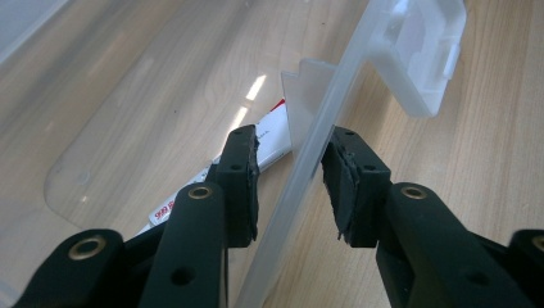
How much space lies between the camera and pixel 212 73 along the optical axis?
0.708 feet

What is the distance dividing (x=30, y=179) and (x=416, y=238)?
244mm

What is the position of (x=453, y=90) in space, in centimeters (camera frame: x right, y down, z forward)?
(12.3, -4.3, 18.8)

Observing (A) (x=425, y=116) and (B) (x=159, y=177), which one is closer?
(A) (x=425, y=116)

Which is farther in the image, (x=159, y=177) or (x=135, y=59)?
(x=135, y=59)

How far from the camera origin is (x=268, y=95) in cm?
20.2

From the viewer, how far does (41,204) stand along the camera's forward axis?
0.187m

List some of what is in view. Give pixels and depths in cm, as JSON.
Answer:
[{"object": "latch", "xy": [425, 58], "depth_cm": 13.3}]

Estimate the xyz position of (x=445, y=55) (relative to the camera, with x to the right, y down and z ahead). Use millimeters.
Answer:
(87, -49, 138)

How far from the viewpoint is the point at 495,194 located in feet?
0.519

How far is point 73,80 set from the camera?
0.228 meters

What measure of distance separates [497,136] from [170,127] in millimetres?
216

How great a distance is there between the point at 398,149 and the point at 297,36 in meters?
0.118

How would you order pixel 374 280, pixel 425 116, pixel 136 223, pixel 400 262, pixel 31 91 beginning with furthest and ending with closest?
pixel 31 91 > pixel 136 223 > pixel 374 280 > pixel 425 116 > pixel 400 262

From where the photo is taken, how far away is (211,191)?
7.5 cm

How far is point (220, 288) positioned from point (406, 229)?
0.139 ft

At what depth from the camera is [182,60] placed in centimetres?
22.4

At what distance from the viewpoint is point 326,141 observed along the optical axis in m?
0.091
